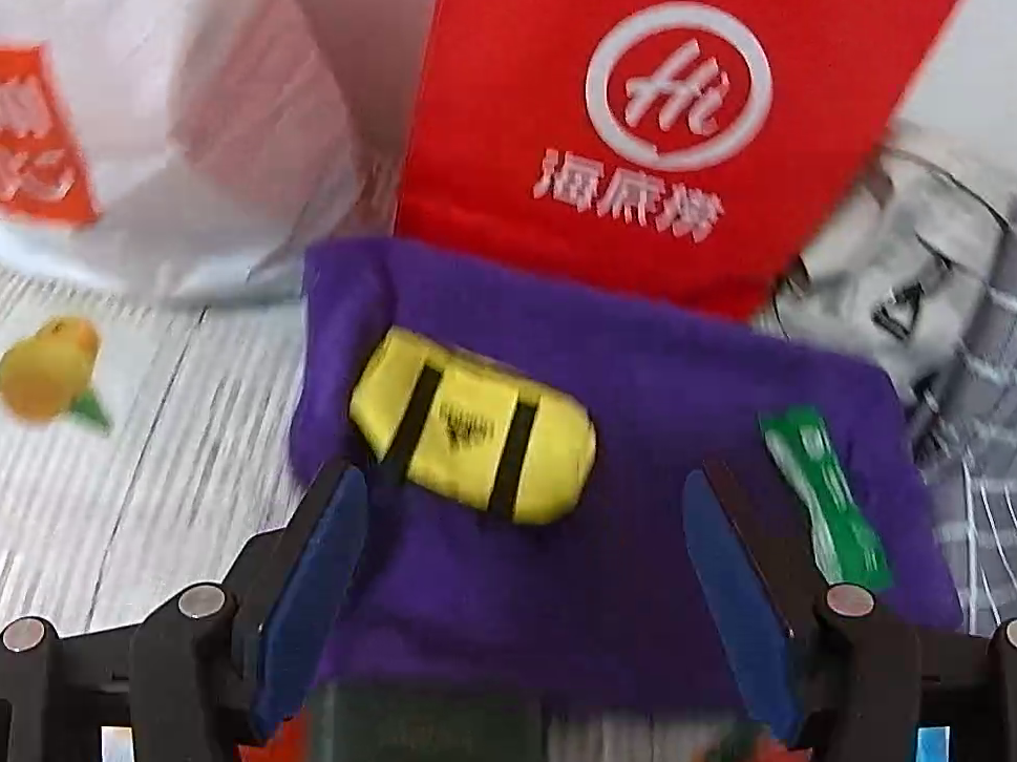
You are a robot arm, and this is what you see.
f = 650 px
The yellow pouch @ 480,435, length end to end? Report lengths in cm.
About 10.6 cm.
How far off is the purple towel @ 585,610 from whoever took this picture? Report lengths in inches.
10.4 in or so.
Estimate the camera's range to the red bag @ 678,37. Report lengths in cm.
I'd estimate 25.3 cm.
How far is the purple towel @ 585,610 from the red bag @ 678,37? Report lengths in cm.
Just about 25.3 cm.
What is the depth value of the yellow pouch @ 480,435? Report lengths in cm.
The camera is 28.4 cm from the yellow pouch @ 480,435.
